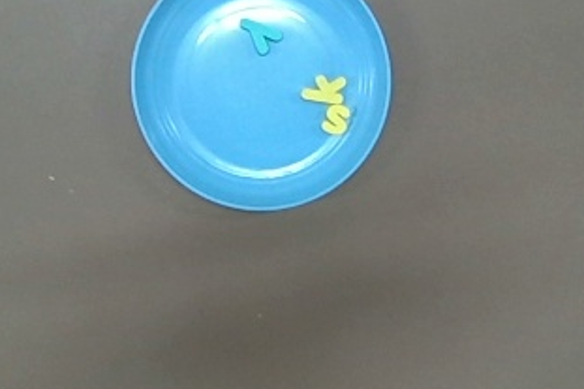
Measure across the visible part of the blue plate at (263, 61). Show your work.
Actual size ≈ 19.7 cm
Edges: (132, 80), (389, 80)
Size in pixels = 389 − 132 = 257 px
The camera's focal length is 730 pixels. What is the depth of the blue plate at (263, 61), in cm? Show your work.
Distance = focal length × actual size ÷ size in pixels = 730 × 19.7 ÷ 257 = 56.0 cm
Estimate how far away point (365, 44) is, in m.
0.565
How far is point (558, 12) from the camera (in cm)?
58.5
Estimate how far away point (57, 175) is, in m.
0.579
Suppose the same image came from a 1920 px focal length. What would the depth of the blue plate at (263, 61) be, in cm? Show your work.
Distance = focal length × actual size ÷ size in pixels = 1920 × 19.7 ÷ 257 = 147.2 cm
